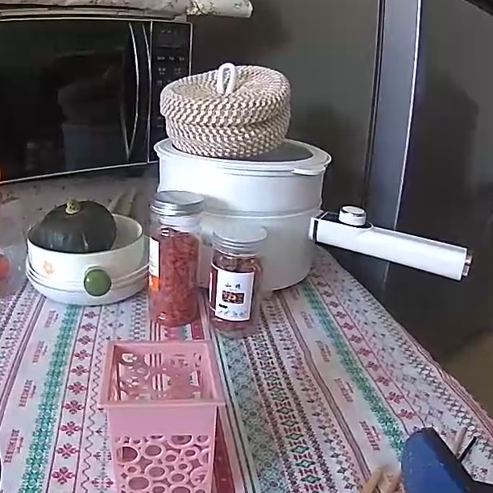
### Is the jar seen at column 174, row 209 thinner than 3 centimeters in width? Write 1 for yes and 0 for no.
0

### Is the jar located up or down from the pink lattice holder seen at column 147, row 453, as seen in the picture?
up

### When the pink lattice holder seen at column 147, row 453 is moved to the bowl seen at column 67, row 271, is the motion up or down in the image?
up

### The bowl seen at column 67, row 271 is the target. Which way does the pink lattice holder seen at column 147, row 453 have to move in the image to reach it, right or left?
left

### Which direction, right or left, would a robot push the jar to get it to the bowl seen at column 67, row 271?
left

